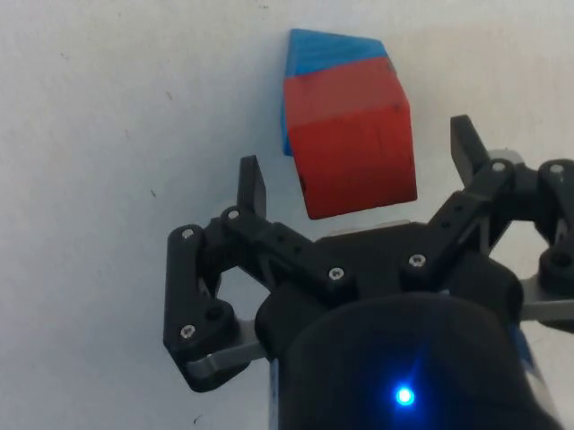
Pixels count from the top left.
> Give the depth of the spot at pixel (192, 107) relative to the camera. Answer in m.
0.316 m.
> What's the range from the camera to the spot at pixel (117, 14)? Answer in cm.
28.5 cm.
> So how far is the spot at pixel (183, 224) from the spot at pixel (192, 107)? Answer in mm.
85 mm.
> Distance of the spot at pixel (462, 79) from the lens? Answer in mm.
310 mm.
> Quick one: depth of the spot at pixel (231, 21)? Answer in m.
0.288 m.
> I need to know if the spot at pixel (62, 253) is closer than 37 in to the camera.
Yes.
